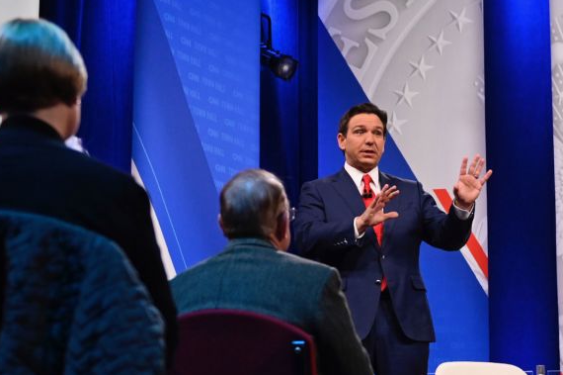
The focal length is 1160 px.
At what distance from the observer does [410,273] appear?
474 cm

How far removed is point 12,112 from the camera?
6.93 feet

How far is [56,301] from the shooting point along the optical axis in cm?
169

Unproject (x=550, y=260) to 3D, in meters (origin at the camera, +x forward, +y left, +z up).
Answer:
(7.30, -1.71, -0.46)

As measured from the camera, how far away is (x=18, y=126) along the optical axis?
2.07m

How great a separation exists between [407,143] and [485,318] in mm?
1289

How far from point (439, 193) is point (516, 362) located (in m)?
1.25

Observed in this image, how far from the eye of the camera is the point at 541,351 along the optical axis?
23.6ft

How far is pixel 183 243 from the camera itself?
7058 mm

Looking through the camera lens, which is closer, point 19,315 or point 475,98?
point 19,315

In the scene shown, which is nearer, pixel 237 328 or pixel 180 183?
pixel 237 328

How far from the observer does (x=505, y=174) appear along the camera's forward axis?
7.46m

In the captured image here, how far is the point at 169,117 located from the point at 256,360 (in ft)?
14.6

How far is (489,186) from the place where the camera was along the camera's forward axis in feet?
24.7

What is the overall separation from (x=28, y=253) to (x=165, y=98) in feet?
17.9

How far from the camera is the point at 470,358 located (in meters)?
7.41

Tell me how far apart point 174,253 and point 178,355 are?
13.8ft

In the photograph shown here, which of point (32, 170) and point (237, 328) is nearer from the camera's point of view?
point (32, 170)

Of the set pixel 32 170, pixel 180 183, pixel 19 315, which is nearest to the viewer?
pixel 19 315

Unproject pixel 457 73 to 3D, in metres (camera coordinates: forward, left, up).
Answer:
(7.84, -1.19, 0.76)

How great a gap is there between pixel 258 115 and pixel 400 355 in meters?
3.52

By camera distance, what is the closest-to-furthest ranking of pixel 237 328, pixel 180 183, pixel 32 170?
pixel 32 170 < pixel 237 328 < pixel 180 183

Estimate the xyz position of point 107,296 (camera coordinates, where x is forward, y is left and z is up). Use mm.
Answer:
(1650, 243, -153)
